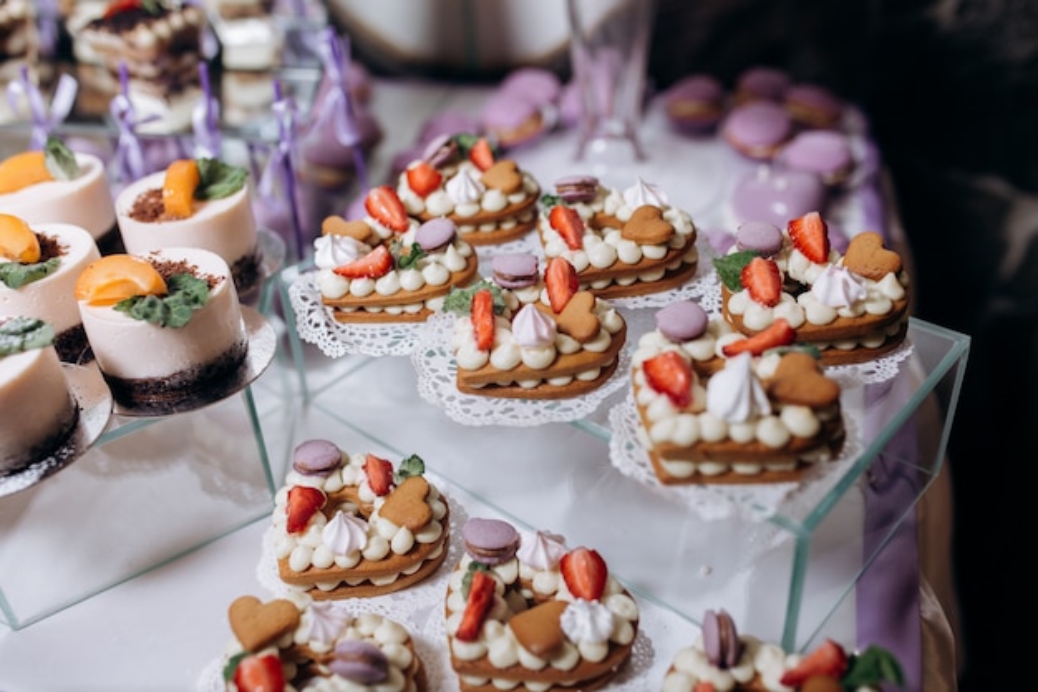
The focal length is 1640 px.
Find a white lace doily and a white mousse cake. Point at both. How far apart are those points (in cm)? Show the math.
White lace doily: at (725, 495), depth ≈ 60.9 cm
White mousse cake: at (161, 322), depth ≈ 66.4 cm
Difference in the image plane ≈ 23.0 cm
Depth difference = 66.4 - 60.9 = 5.5 cm
Distance = √(difference in the image plane² + depth difference²) = √(23.0² + 5.5²) = 23.6 cm
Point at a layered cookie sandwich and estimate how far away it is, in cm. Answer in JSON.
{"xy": [735, 415], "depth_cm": 60.4}
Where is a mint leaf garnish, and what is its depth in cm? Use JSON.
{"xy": [169, 302], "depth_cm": 67.0}
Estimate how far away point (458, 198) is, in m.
0.757
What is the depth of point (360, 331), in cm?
71.3
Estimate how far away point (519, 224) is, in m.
0.767
